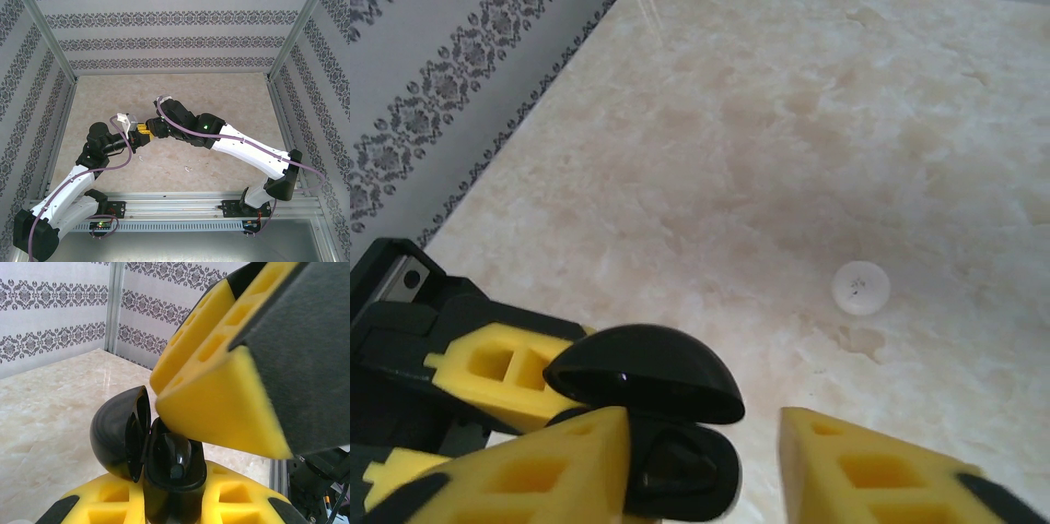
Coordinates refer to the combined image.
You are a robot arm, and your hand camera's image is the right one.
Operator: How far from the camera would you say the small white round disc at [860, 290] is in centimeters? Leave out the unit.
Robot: 37.0
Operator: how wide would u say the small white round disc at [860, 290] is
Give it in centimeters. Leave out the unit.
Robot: 4.9
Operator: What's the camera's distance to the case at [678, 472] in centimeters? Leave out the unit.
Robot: 9.5
